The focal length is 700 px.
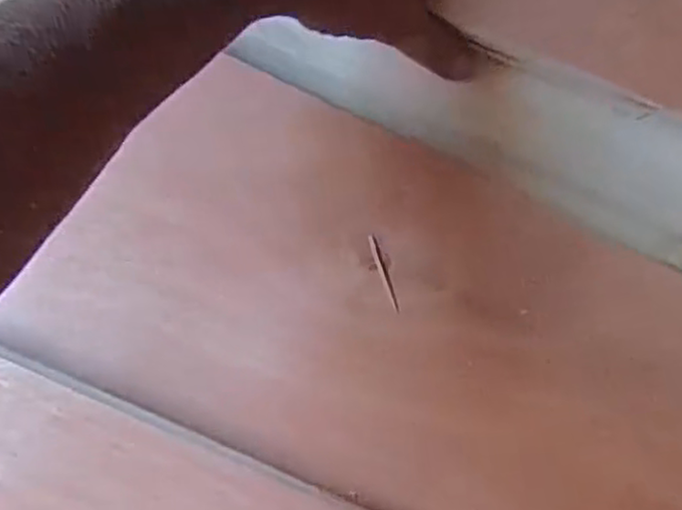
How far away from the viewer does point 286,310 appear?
0.40 meters

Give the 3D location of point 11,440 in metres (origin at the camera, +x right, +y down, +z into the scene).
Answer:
(-0.179, 0.101, 0.390)

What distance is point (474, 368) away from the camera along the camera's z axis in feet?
1.26

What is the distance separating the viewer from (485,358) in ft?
1.26

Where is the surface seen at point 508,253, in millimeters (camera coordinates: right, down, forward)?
(94, -1, 384)

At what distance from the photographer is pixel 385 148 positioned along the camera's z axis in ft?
1.27

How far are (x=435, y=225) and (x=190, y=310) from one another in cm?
14.8

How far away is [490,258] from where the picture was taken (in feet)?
1.26

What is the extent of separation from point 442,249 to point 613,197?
0.10m

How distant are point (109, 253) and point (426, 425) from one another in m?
0.20

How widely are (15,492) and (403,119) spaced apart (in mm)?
296

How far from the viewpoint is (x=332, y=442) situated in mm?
389

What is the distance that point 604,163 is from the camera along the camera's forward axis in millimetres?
392

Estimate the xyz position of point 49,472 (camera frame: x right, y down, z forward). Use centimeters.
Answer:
(-15.9, 11.9, 39.0)

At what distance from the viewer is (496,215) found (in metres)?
0.39

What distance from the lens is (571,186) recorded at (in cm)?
38.8

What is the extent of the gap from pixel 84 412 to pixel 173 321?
68mm

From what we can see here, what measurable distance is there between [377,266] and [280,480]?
5.07 inches
